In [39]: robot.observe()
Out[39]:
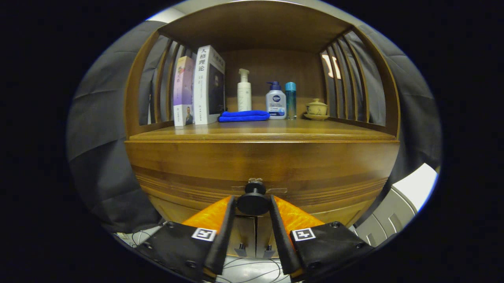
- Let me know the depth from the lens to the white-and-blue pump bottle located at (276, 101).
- ~36.0cm.
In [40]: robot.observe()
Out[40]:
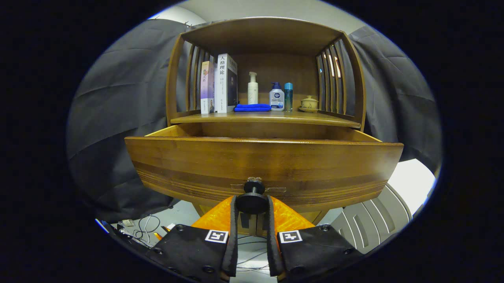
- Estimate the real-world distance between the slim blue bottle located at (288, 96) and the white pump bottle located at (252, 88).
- ~15.4cm.
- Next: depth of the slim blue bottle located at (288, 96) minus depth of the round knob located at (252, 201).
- ~36.1cm.
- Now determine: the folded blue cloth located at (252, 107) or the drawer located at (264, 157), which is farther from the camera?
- The folded blue cloth.
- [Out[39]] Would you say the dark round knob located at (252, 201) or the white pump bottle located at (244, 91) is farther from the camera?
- The white pump bottle.
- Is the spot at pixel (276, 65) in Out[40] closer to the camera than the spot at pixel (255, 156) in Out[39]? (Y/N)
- N.
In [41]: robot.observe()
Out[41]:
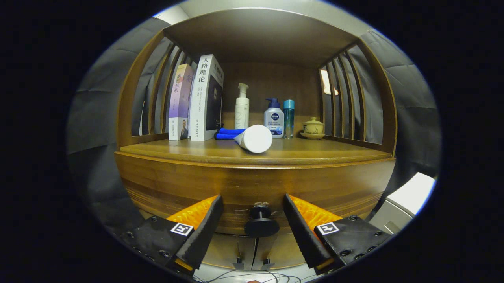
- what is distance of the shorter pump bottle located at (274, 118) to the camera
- ~37.1cm.
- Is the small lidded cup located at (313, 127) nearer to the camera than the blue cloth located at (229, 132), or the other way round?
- The blue cloth.
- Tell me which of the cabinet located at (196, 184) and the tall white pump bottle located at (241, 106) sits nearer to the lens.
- The cabinet.
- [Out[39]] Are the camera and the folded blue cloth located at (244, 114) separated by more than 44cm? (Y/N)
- N.
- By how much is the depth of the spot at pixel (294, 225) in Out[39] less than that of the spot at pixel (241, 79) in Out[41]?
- 38.4cm.
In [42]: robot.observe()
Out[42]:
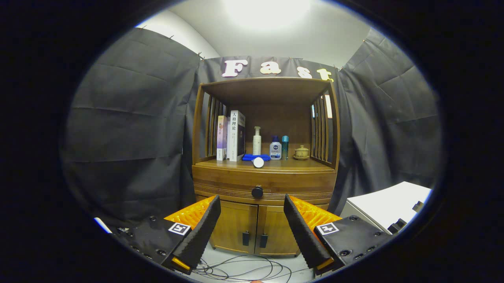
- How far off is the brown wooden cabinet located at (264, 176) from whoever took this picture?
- ~42.9cm.
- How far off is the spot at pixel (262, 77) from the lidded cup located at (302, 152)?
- ~46.5cm.
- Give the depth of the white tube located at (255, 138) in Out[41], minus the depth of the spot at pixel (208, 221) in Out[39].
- 7.0cm.
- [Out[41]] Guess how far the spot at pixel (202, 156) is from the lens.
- ~14.2cm.
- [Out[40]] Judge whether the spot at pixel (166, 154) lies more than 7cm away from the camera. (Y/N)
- Y.
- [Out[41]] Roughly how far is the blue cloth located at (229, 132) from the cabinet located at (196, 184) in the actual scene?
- ~20.3cm.
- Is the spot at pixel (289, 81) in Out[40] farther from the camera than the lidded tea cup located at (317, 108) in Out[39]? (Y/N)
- Y.
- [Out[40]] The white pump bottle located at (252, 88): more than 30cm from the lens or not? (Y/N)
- Y.
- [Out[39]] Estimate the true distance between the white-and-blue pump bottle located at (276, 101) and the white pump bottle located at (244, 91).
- ~10.6cm.
